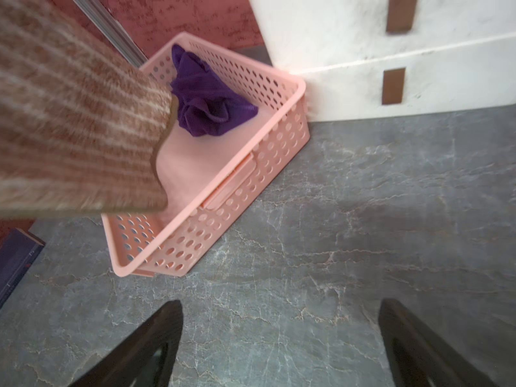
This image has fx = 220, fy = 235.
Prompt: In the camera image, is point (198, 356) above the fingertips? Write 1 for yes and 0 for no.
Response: 0

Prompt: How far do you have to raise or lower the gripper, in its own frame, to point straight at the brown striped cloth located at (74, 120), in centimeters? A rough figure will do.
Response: up by 6 cm

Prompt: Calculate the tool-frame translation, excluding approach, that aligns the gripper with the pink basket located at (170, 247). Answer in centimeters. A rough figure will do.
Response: left by 11 cm and down by 6 cm

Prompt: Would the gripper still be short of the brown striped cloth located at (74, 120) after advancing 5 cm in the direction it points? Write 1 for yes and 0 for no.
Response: 1

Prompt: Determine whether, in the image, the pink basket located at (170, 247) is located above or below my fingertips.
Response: above

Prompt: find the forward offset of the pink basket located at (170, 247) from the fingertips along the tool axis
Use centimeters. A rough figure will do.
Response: 12 cm

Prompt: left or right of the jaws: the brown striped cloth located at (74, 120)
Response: left

